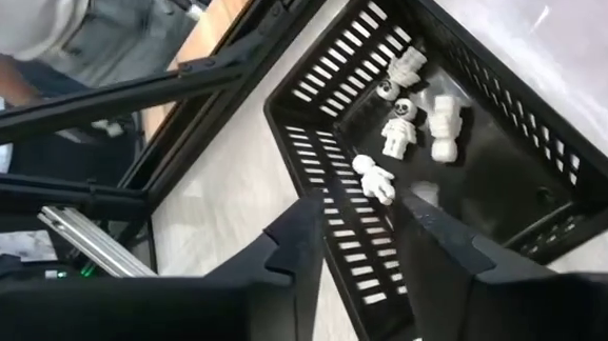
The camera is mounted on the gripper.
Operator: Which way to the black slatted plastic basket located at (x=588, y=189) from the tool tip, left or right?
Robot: right
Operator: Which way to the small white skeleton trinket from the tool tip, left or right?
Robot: right
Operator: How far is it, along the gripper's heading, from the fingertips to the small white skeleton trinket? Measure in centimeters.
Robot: 8.9
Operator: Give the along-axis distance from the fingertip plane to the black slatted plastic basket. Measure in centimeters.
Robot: 1.3
